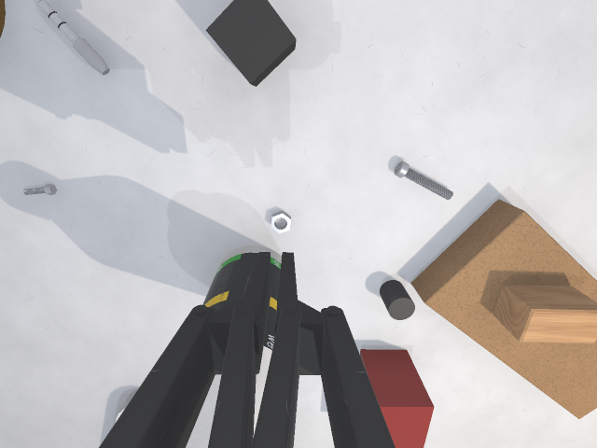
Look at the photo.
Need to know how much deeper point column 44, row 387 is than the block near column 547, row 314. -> ~10.2 cm.
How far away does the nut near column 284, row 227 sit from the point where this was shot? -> ~26.9 cm.
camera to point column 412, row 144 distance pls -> ~25.1 cm.
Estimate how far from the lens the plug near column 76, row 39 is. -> ~21.2 cm.
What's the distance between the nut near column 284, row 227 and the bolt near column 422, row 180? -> ~11.9 cm.
